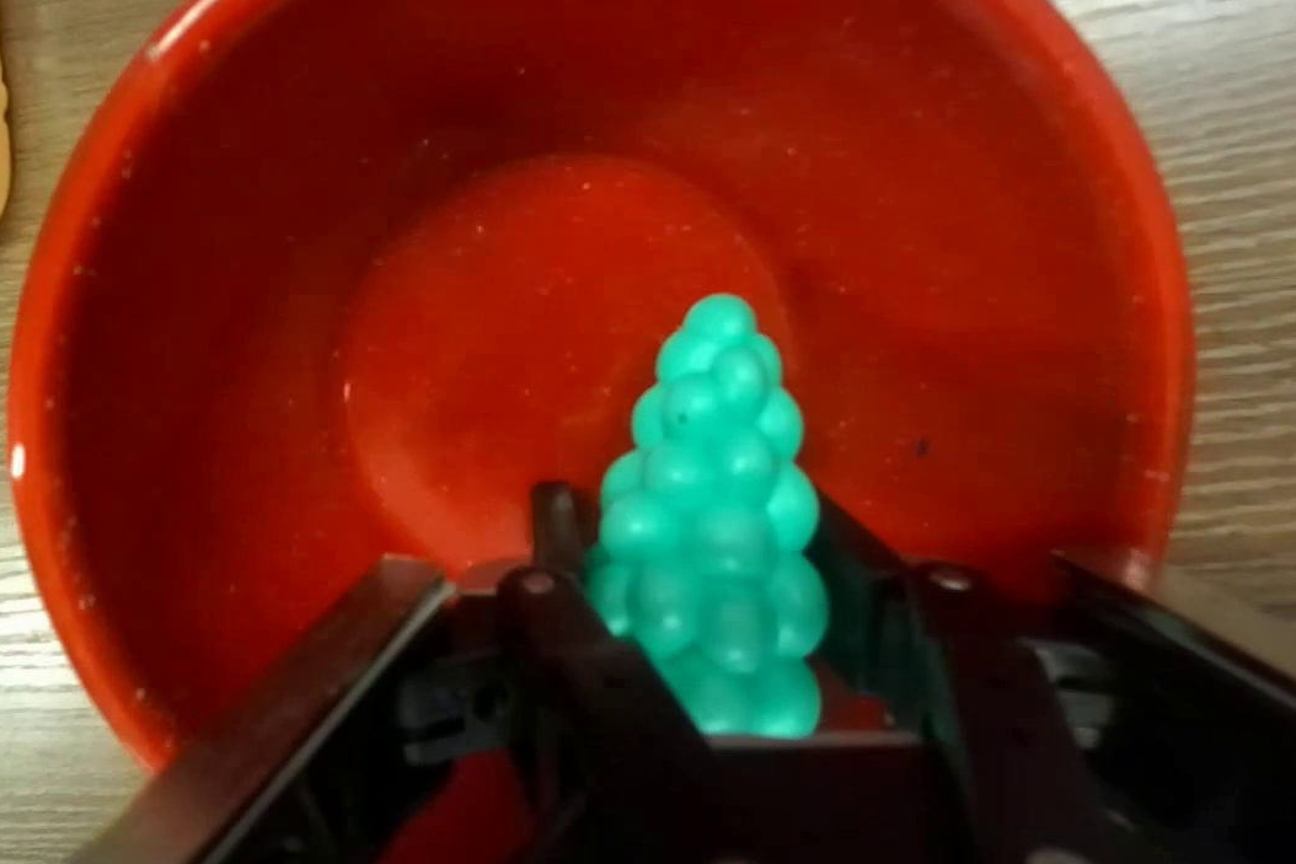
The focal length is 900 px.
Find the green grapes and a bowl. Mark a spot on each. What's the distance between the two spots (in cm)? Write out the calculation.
Green grapes: at (723, 515), depth ≈ 14.5 cm
Bowl: at (525, 283), depth ≈ 18.5 cm
Gap in the image plane ≈ 5.5 cm
Depth gap = 18.5 - 14.5 = 4.0 cm
Total distance = sqrt(gap in the image plane^2 + depth gap^2) = sqrt(5.5^2 + 4.0^2) = 6.8 cm
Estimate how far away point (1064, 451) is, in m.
0.139
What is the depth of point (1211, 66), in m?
0.163
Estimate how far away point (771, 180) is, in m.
0.166
